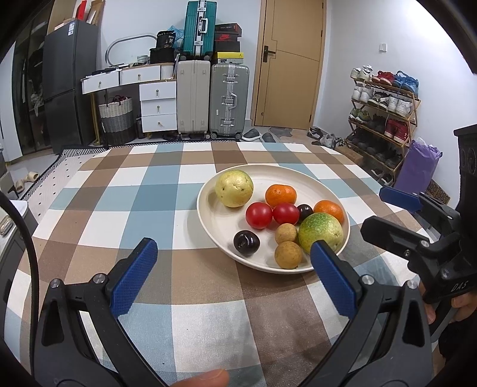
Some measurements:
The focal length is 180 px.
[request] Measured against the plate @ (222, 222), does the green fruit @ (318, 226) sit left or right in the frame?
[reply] right
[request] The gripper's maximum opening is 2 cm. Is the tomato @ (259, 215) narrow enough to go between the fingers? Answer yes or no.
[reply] no
